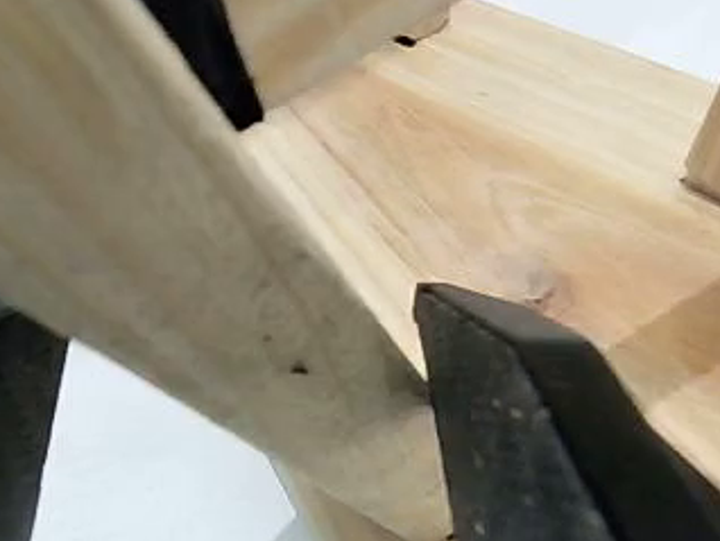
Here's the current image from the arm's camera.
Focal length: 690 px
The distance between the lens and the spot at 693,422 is 15.1 centimetres.
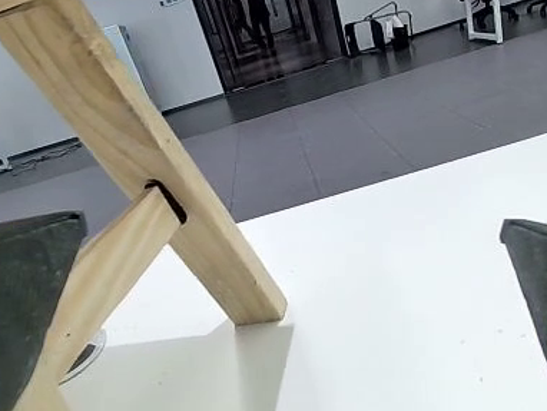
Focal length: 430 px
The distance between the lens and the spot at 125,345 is 30.3 centimetres.
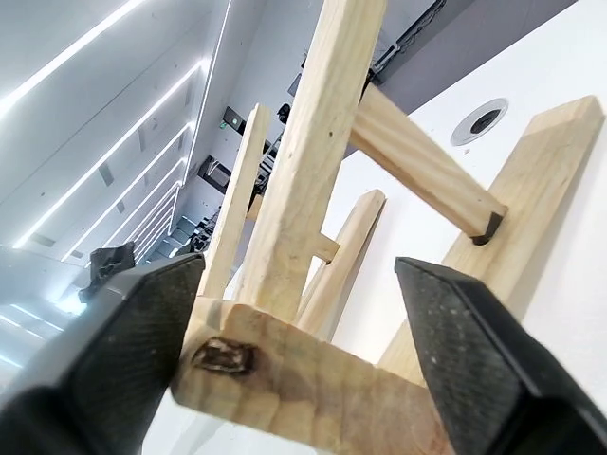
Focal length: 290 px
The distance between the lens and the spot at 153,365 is 6.7 centimetres.
